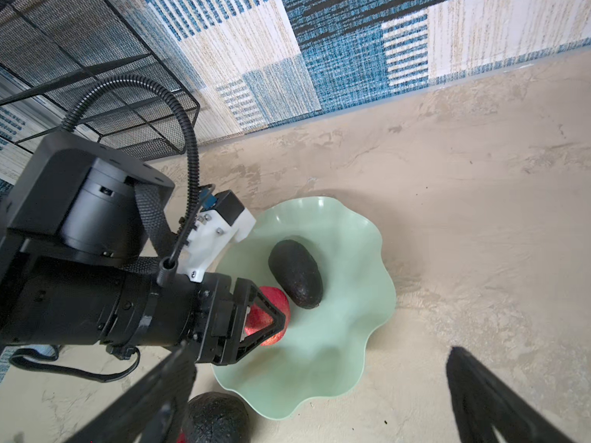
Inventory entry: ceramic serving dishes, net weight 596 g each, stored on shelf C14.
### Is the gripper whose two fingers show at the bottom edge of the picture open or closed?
It is open, with its two fingers wide apart.

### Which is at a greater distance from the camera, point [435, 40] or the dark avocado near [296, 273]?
Point [435, 40]

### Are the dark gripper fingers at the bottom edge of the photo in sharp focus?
No, they look blurry compared with the objects on the table.

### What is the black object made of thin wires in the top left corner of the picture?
A wire basket or rack

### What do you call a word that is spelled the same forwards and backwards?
A palindrome

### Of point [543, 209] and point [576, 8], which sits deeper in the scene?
Point [576, 8]

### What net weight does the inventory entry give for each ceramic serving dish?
The entry gives a net weight of 596 g each.

